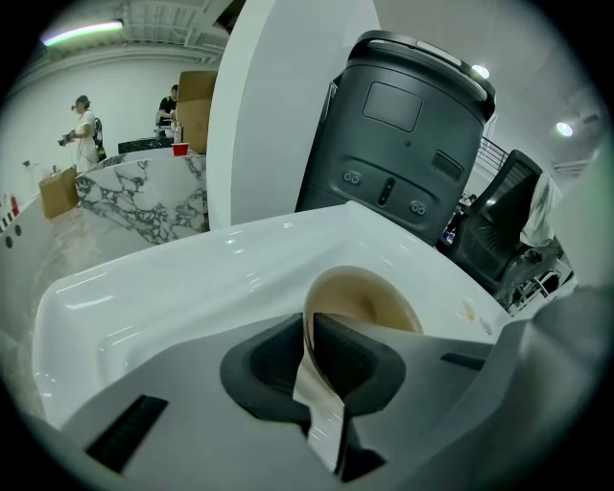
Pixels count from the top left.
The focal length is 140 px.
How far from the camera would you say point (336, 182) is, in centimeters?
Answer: That's 46.0 centimeters.
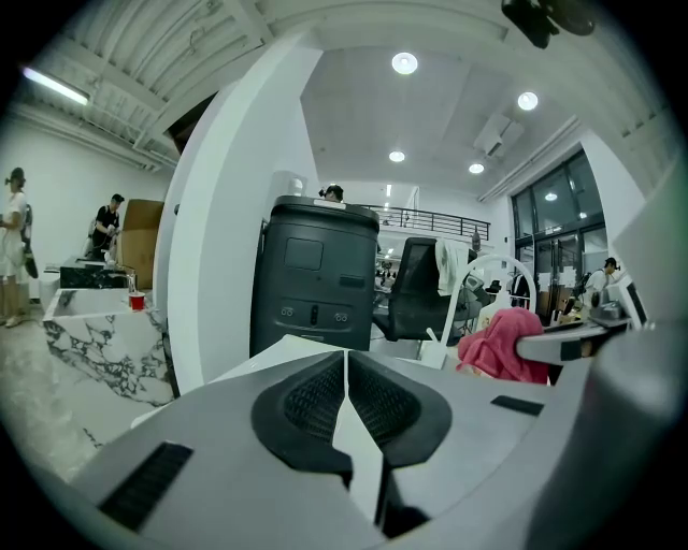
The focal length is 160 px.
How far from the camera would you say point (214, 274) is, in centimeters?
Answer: That's 43.1 centimeters.
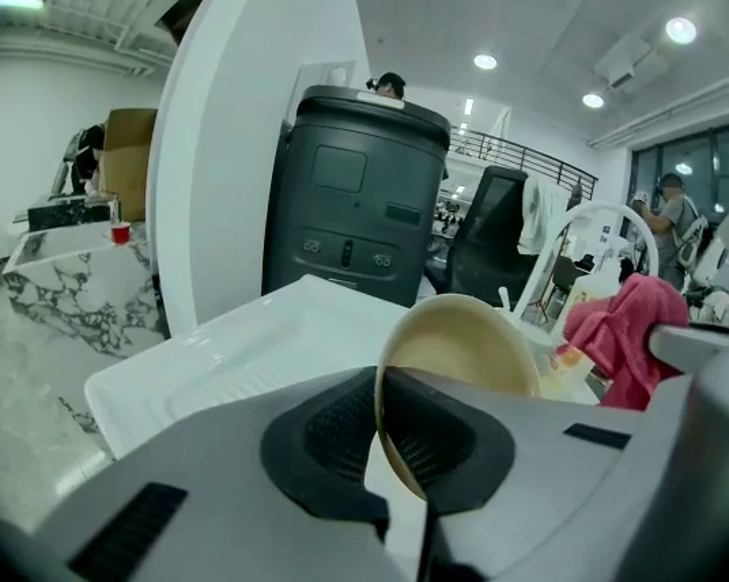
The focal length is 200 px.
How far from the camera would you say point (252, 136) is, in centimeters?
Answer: That's 40.9 centimeters.
